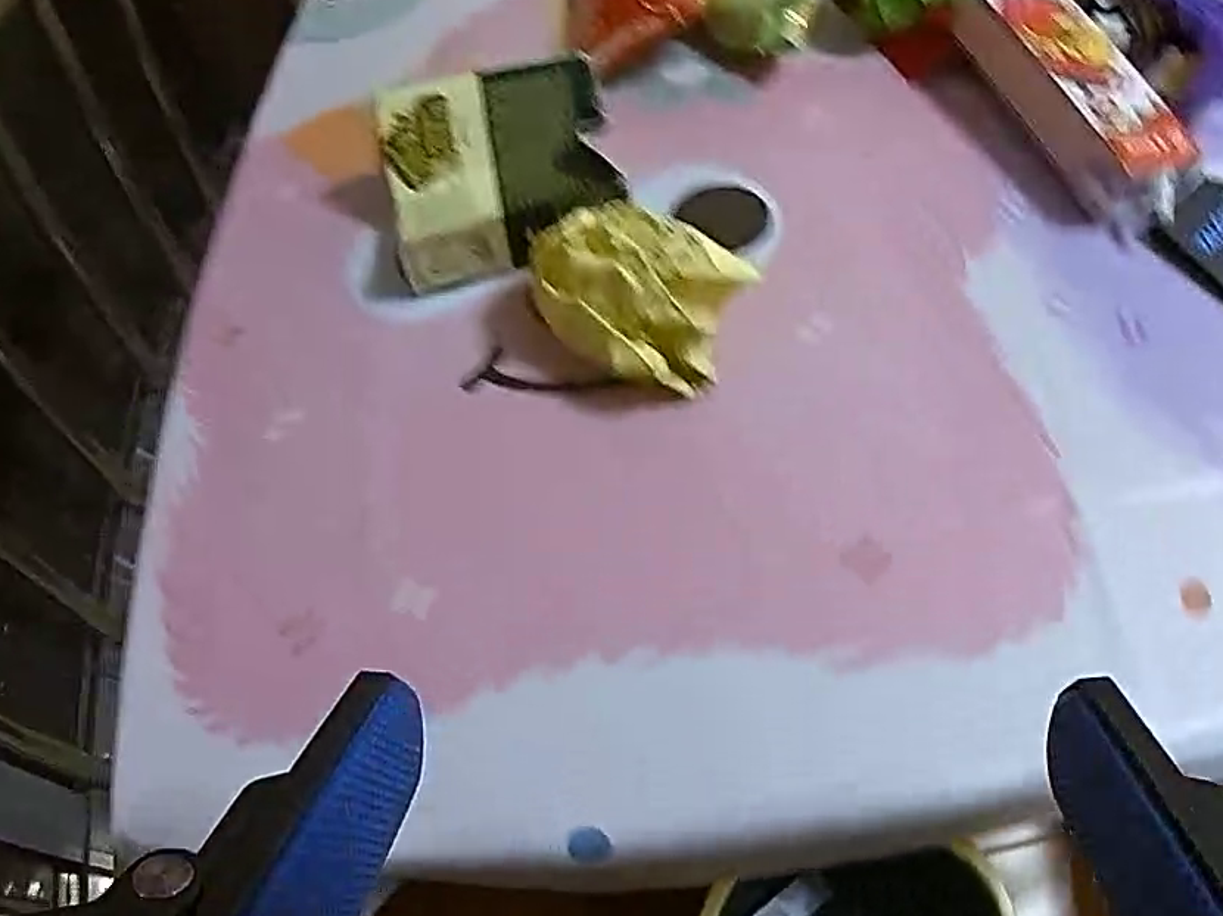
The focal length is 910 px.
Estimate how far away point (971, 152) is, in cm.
39.8
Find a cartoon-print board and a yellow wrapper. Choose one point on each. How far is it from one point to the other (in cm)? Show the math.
Cartoon-print board: pixel (983, 458), depth ≈ 31.3 cm
Yellow wrapper: pixel (631, 286), depth ≈ 29.5 cm
Difference in the image plane ≈ 13.4 cm
Depth difference = 31.3 - 29.5 = 1.8 cm
Straight-line distance = sqrt(difference in the image plane^2 + depth difference^2) = sqrt(13.4^2 + 1.8^2) = 13.5 cm
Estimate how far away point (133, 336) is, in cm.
67.2
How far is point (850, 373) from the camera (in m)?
0.331
